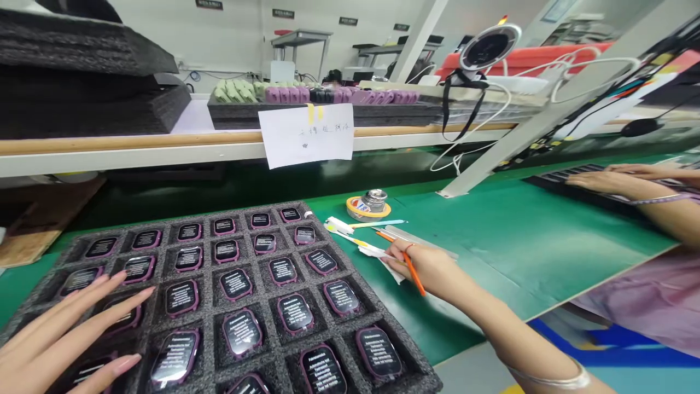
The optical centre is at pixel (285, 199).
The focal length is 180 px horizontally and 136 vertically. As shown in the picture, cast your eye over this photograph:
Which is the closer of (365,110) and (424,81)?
(365,110)

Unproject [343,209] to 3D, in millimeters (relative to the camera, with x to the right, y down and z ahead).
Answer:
(151, 35, 457)

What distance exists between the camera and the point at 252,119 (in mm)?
232

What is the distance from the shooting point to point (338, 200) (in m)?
0.518

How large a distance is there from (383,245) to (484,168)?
1.294 feet

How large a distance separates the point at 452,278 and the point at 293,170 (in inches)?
24.30

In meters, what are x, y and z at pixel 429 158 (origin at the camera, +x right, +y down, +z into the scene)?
(0.896, -0.342, 1.094)

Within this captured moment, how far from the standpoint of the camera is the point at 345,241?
0.356 m

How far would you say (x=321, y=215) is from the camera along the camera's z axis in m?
0.433

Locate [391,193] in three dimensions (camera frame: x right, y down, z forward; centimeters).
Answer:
(32.5, -2.4, 54.0)

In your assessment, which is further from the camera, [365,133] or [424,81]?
[424,81]

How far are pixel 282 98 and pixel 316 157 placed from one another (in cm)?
11.7

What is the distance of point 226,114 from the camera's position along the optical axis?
8.68 inches

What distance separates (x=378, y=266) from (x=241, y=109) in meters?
0.397

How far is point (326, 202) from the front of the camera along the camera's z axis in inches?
20.16

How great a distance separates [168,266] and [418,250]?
1.290 ft

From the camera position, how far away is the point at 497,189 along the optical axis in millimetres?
564

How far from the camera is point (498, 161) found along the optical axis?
0.427 metres

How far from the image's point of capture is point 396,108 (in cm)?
27.0

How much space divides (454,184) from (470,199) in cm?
7.6

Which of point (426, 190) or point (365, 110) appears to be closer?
point (365, 110)
